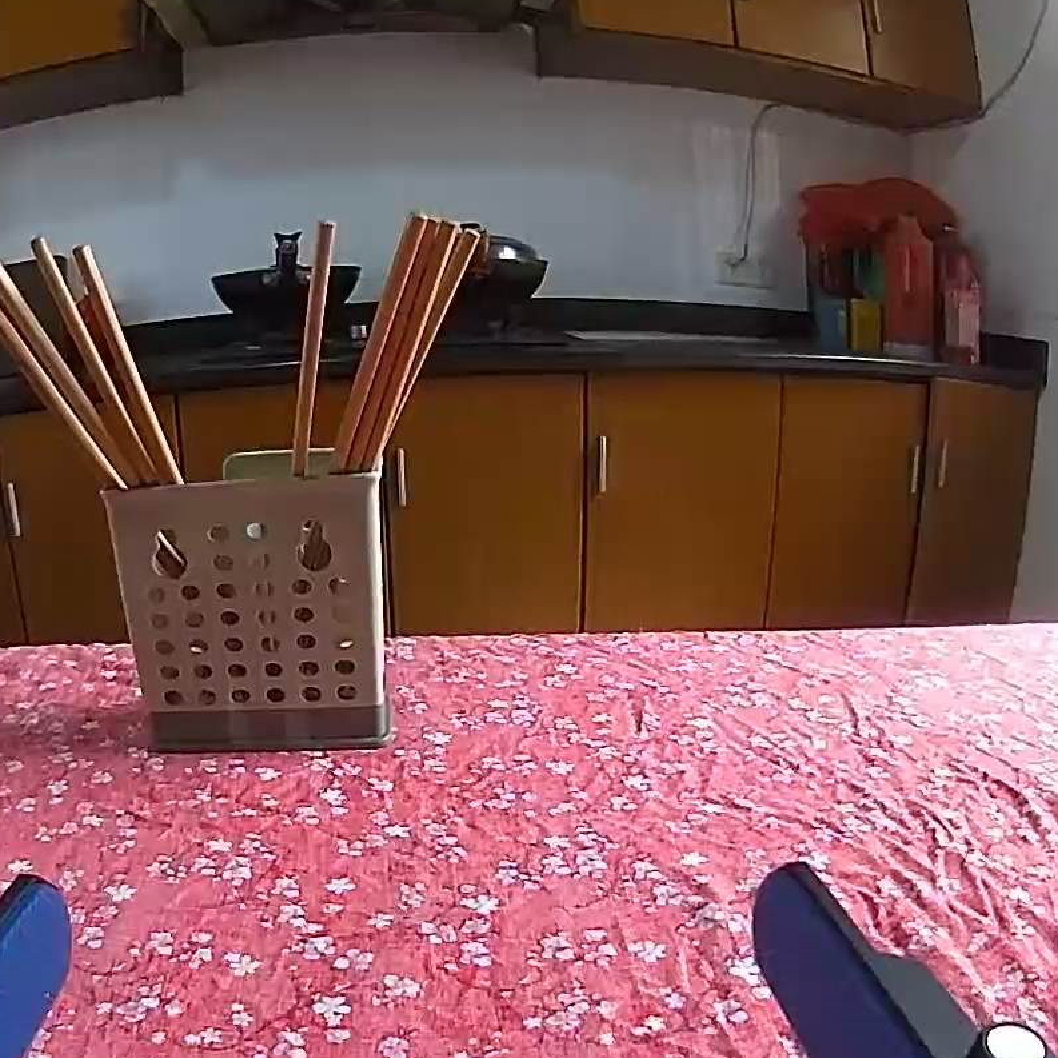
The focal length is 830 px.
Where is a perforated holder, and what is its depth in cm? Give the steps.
Position in the image: (255, 590)
Edge pixels: (127, 622), (381, 608)
Size in the image = √((381 − 127)² + (622 − 608)²) = 254 px
Physical size ≈ 12.7 cm
Depth = focal length × physical size ÷ size in the image = 830 × 12.7 ÷ 254 = 41.5 cm
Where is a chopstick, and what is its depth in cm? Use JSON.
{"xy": [32, 374], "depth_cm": 29.9}
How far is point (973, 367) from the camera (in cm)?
145.4
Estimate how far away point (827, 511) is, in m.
1.567
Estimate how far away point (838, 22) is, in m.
1.319
